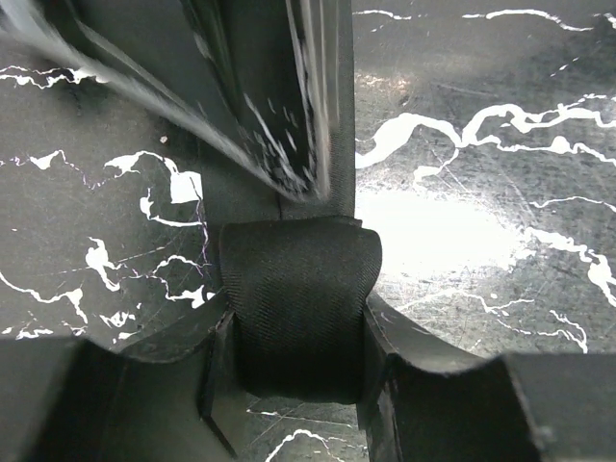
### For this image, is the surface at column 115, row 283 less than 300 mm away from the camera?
yes

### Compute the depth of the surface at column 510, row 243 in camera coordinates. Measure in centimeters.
15.6 cm

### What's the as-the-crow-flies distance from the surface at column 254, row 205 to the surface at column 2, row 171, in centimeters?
10.7 cm

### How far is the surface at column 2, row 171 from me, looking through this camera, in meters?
0.155 m

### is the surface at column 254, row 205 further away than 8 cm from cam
yes

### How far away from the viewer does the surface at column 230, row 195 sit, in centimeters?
15.5 cm

